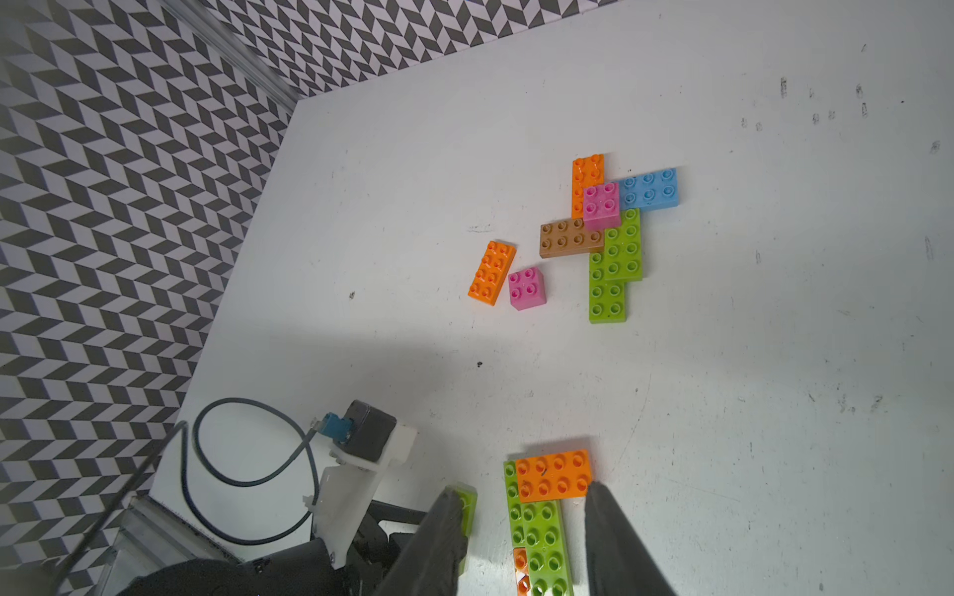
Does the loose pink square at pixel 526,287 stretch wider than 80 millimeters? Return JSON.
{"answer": false}
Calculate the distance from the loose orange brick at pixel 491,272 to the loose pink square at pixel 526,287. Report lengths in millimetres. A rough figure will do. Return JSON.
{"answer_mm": 49}
